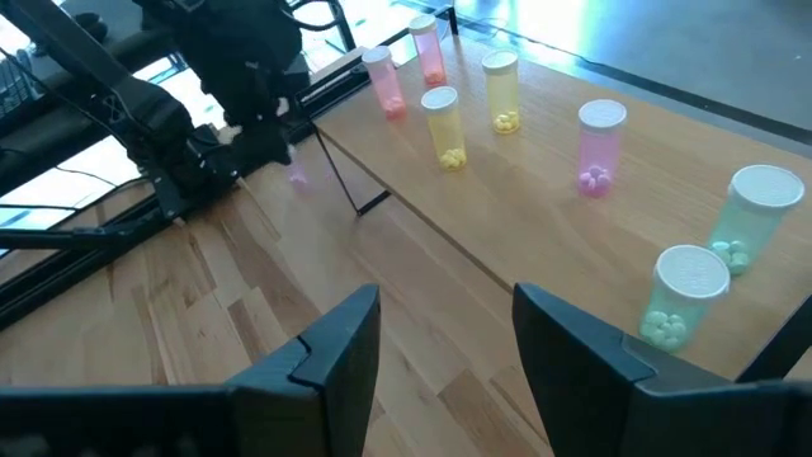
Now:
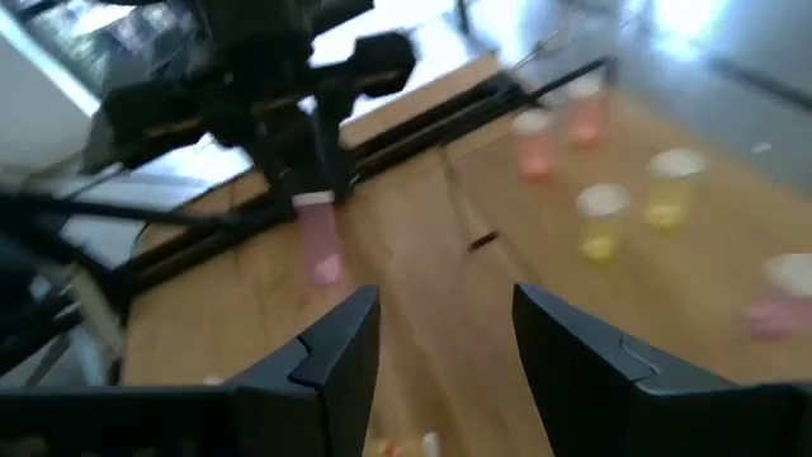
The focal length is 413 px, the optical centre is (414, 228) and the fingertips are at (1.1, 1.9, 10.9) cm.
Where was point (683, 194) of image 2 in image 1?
[513, 94]
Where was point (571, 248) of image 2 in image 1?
[431, 163]
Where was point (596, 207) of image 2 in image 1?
[435, 104]
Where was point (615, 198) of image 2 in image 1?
[450, 95]
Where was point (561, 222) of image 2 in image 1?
[421, 145]
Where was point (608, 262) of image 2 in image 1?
[463, 166]
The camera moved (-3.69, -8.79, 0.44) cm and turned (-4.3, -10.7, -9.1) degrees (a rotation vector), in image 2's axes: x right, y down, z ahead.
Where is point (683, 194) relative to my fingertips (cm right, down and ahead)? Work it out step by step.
Same point in image 1: (513, 94)
Lens distortion: small
Corrected for the turn = (513, 94) rotated by (4.3, 10.7, 9.1) degrees = (629, 74)
Disparity in y = 74 - 194 = -120 px
Pixels from centre = 74 - 228 = -154 px
Depth = (focal length * move down - pixels from centre * move ahead) / disparity = (413 * (-8.79) - (-154) * 0.44) / (-120) = (-3630.27 - (-67.76)) / (-120) = -3562.51 / (-120) = 29.7 cm
Right of the camera ≈ 19.6 cm
Down from the camera ≈ -2.4 cm
Offset = (right, down, depth) - fingertips = (19.6, -2.4, 29.7) - (1.1, 1.9, 10.9) = (18.5, -4.3, 18.8) cm
If I closed now, would that point be between the fingertips? no
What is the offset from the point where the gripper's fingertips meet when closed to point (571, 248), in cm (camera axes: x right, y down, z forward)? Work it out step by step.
Same point in image 1: (431, 163)
Lens distortion: small
Corrected for the turn = (431, 163) rotated by (4.3, 10.7, 9.1) degrees = (524, 139)
Disparity in y = 139 - 248 = -109 px
Pixels from centre = 139 - 228 = -89 px
Depth = (focal length * move down - pixels from centre * move ahead) / disparity = (413 * (-8.79) - (-89) * 0.44) / (-109) = (-3630.27 - (-39.16)) / (-109) = -3591.11 / (-109) = 32.9 cm
Right of the camera = (x - centre x) * depth / focal length = (571 - 414) * 32.9 / 413 = 12.5 cm
Down from the camera = (y - centre y) * depth / focal length = (248 - 228) * 32.9 / 413 = 1.6 cm
Offset = (right, down, depth) - fingertips = (12.5, 1.6, 32.9) - (1.1, 1.9, 10.9) = (11.4, -0.3, 22.0) cm
If I closed now, would that point be between the fingertips? no
